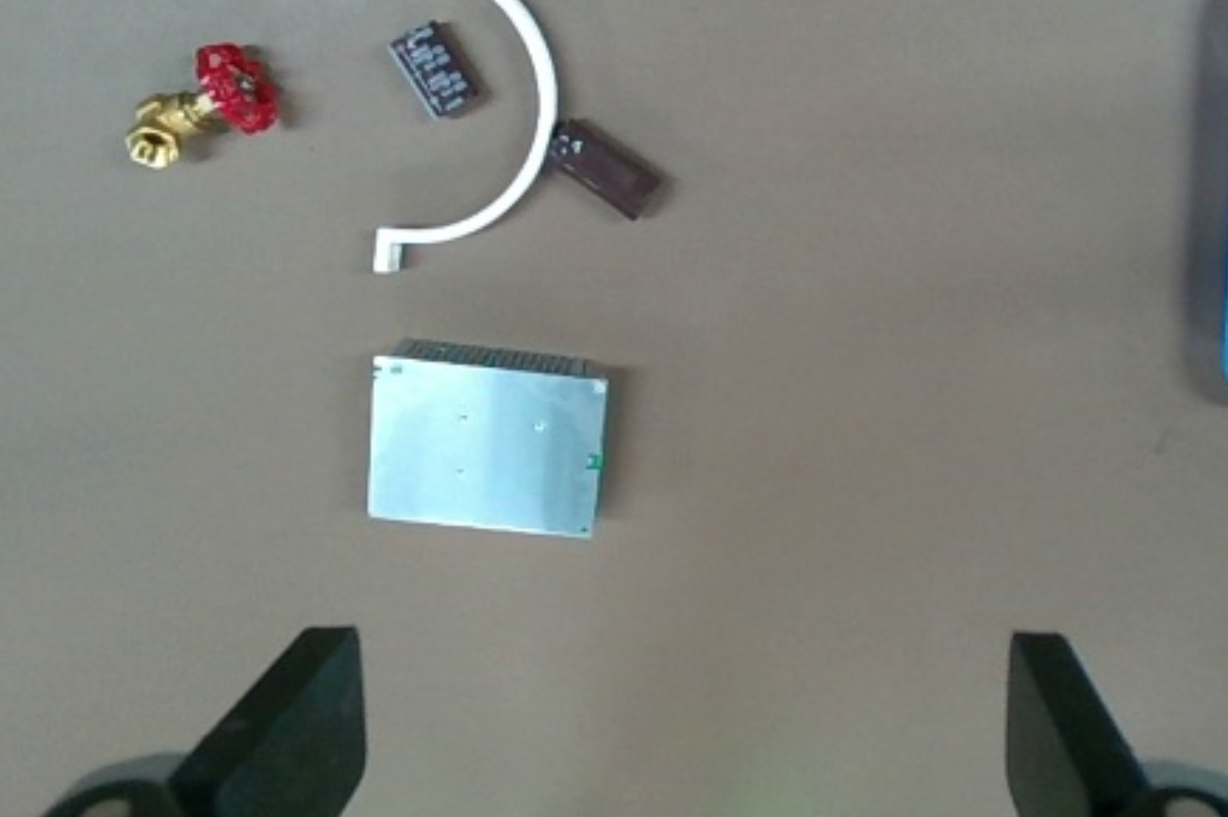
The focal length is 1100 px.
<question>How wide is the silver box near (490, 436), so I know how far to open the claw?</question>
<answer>I'd put it at 0.132 meters.</answer>
